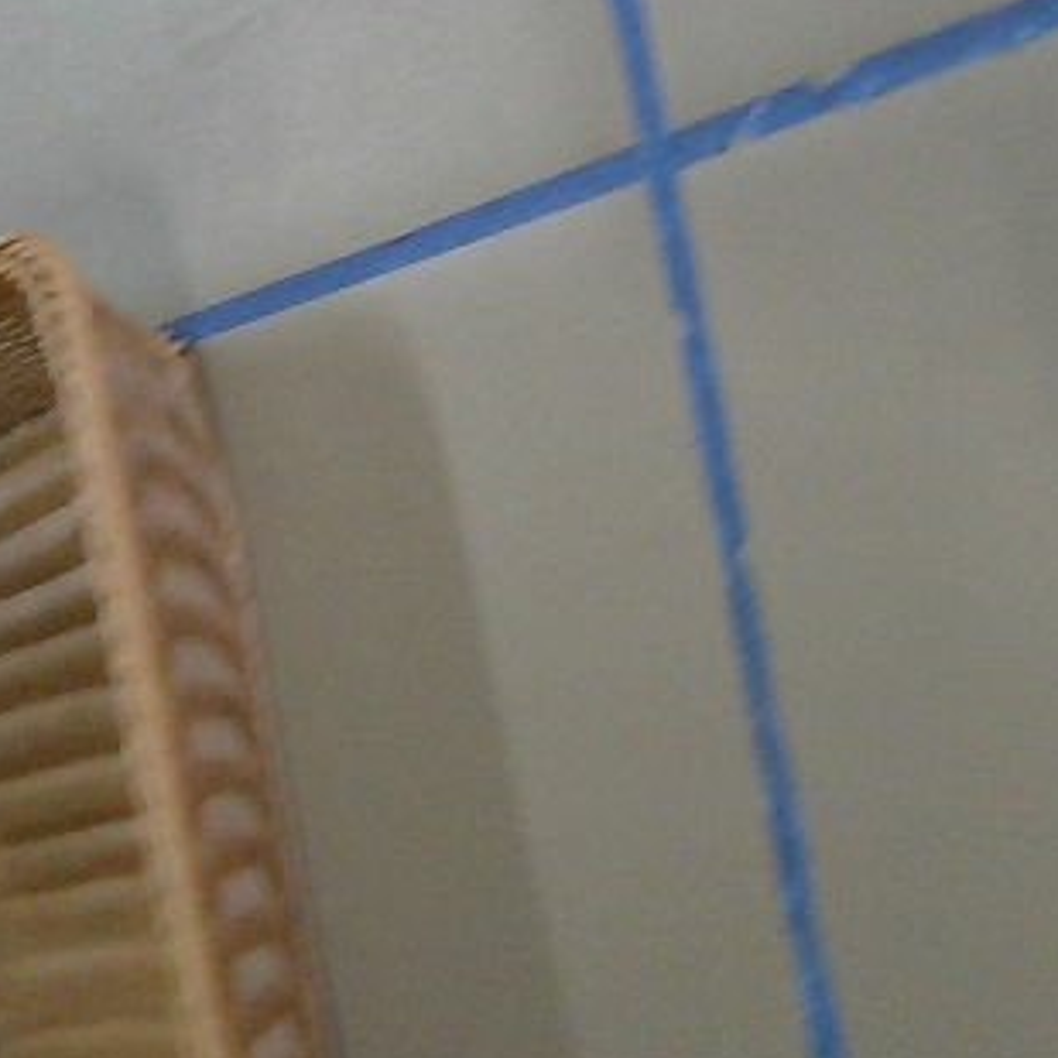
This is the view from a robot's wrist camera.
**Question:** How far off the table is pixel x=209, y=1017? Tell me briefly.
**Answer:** It's 7.8 centimetres up.

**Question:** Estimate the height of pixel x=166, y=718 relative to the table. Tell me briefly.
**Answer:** It's 7.0 centimetres up.

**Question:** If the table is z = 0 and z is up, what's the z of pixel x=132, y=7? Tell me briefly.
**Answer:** It's 0.0 centimetres up.

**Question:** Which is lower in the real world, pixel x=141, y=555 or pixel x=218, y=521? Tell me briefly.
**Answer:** It's pixel x=218, y=521.

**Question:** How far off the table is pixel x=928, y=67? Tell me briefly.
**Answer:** It's 0.0 centimetres up.

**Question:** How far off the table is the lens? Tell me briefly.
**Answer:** It's 34.0 centimetres up.

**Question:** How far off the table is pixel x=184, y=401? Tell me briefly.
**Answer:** It's 1.9 centimetres up.

